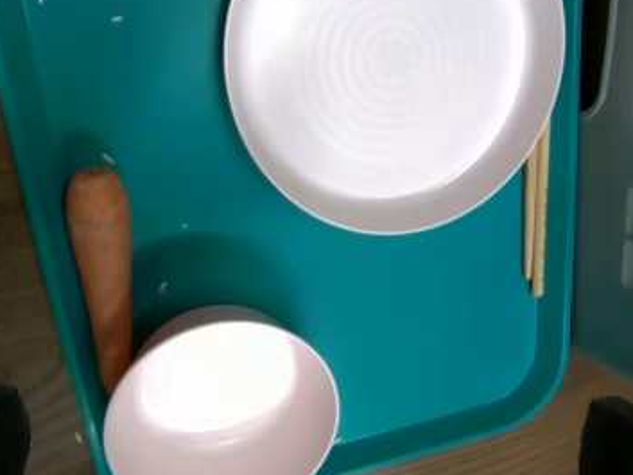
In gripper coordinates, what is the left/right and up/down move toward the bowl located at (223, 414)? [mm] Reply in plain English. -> It's 47 mm to the left and 182 mm down in the gripper's frame.
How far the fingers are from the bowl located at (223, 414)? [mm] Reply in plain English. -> About 260 mm straight-line.
